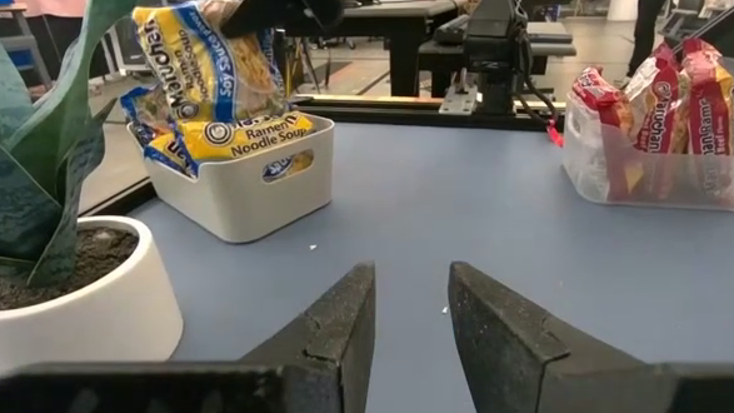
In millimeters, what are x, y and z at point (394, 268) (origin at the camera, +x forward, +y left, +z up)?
(321, -22, -49)

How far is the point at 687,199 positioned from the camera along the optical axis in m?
0.37

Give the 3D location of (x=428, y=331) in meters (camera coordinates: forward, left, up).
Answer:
(0.260, -0.040, -0.080)

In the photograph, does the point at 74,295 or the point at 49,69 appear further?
the point at 49,69

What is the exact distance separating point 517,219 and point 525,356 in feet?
1.10

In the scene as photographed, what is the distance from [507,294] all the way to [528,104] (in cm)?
60.2

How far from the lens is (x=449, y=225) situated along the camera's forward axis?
0.37 metres

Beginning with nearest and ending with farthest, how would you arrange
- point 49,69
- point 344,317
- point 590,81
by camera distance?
point 344,317 < point 590,81 < point 49,69

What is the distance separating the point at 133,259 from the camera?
22.5cm

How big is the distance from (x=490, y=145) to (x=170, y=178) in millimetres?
393

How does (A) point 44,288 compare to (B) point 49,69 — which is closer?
(A) point 44,288

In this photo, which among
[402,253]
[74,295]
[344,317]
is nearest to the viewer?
[344,317]

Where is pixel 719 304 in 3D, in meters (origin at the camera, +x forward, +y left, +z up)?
(0.266, -0.239, -0.067)

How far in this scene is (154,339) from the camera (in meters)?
0.24

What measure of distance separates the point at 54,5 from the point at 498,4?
5649mm

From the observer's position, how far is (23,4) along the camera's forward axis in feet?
13.89

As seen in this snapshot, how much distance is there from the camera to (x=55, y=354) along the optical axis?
20.1 centimetres

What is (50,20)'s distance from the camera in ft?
14.42

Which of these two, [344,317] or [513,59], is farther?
[513,59]

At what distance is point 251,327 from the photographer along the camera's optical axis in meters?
0.27

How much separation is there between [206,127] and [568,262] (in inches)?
12.14

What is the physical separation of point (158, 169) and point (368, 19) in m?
0.76

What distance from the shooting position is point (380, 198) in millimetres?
428
